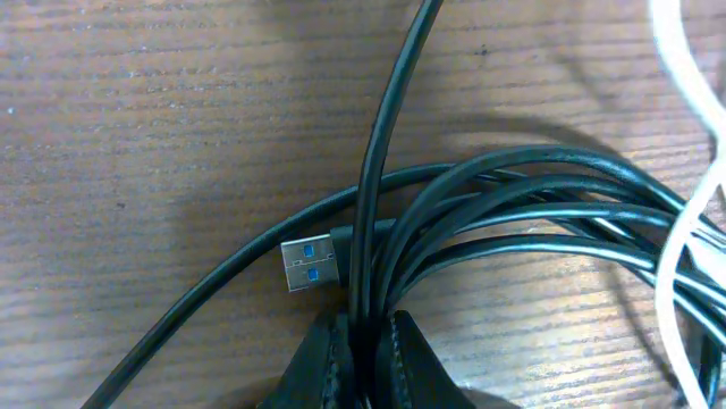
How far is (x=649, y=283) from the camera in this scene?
0.109 meters

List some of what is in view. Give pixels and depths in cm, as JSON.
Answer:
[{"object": "blue USB plug", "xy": [311, 264], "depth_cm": 9.6}]

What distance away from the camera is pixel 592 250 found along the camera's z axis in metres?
0.102

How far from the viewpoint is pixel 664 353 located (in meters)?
0.113

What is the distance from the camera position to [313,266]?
96 millimetres

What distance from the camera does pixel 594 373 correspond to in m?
0.110

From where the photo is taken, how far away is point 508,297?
0.106 metres

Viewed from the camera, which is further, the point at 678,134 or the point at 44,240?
the point at 678,134

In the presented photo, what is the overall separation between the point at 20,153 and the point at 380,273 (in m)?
0.092

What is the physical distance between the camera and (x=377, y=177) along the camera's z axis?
90 millimetres

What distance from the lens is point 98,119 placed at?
9.1 centimetres

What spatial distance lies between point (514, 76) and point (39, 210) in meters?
0.130

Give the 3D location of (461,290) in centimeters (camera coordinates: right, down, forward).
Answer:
(2.7, 2.4, 10.4)

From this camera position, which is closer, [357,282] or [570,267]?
[357,282]

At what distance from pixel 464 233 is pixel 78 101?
0.346 ft

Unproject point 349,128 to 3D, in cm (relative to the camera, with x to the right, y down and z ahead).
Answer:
(-0.4, -2.1, 10.0)

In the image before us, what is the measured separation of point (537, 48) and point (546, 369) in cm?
9.4

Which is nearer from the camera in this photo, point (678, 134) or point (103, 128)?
point (103, 128)
